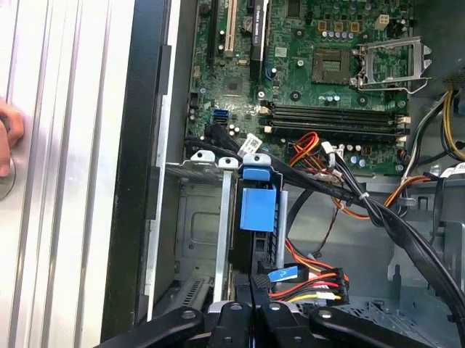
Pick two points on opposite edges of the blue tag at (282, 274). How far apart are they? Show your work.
True size ≈ 1.8 cm
Endpoints: (269, 278), (297, 271)
Size in the image = √((297 − 269)² + (278 − 271)²) = 29 px
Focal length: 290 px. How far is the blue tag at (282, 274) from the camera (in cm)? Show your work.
Depth = focal length × true size / size in the image = 290 × 1.8 / 29 = 18.0 cm
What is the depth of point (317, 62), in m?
0.325
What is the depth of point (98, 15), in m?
0.360
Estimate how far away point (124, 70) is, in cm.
35.5
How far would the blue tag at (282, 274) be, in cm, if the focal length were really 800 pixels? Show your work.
Depth = focal length × true size / size in the image = 800 × 1.8 / 29 = 49.7 cm
